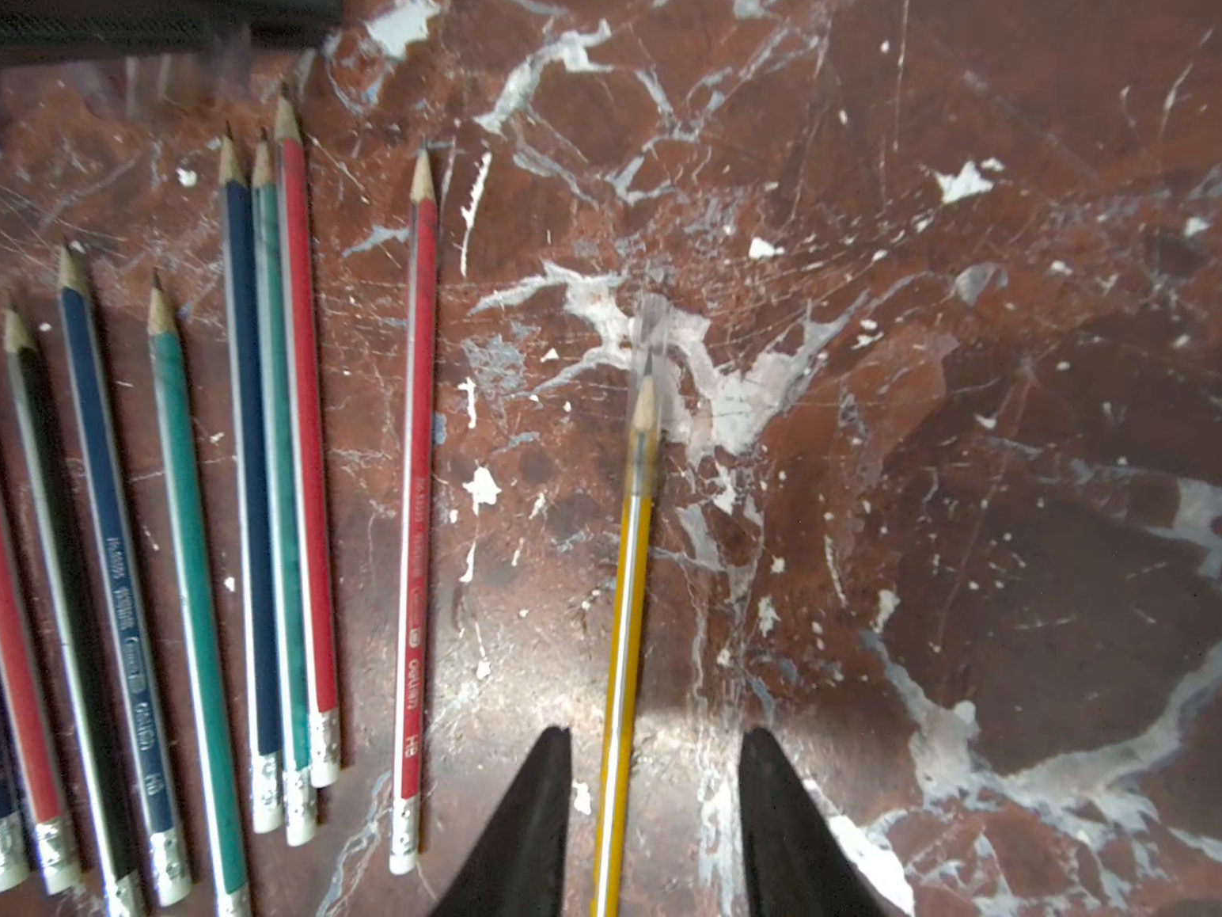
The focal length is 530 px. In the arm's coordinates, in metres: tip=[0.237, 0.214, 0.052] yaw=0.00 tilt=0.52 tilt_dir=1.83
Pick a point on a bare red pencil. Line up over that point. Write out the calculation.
Bare red pencil: at (38, 760)
Where the gripper would land: (680, 662)
Gap right in the image ≈ -0.191 m
Gap up in the image ≈ -0.035 m
Image right, in the arm's axes = (cos(yaw), sin(yaw)) = (cos(0.00), sin(0.00)) = (1.000, 0.000)
Image up, in the arm's axes = (-sin(yaw), cos(yaw)) = (0.000, 1.000)
Move = gap right × image right + gap up × image up = -0.191 × (1.000, 0.000) + (-0.035) × (0.000, 1.000) = (-0.191, -0.035) m
Target = tip + move = (0.237, 0.214) + (-0.191, -0.035) = (0.046, 0.179) m
Distance to move = √((-0.191)² + (-0.035)²) = 0.194 m
Already lined up (within 0.02 m)? 0.194 ≥ 0.02, so no
